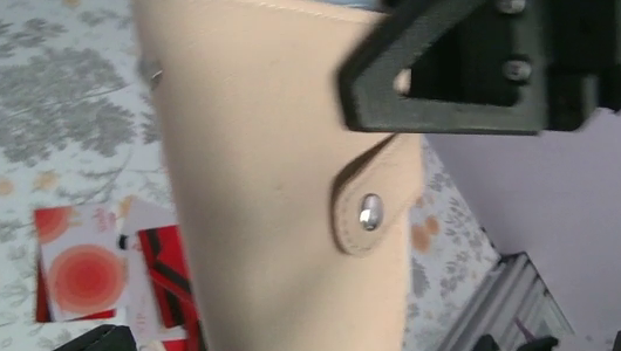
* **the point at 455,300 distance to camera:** 0.668 meters
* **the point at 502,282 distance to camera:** 0.750 meters
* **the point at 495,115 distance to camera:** 0.152 meters
